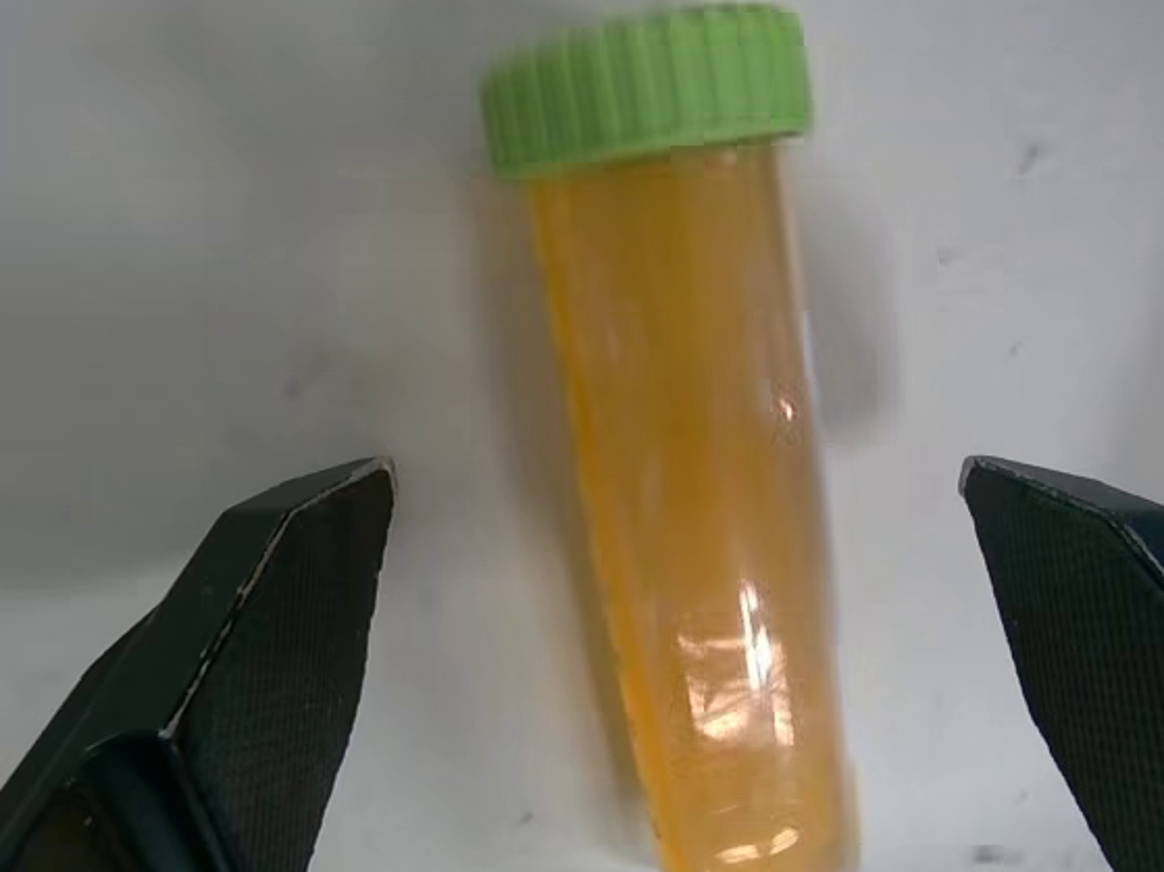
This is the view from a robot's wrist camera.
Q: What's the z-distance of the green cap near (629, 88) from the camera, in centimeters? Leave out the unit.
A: 7.9
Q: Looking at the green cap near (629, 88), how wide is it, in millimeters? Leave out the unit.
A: 12
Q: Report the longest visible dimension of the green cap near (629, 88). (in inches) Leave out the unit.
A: 1.3
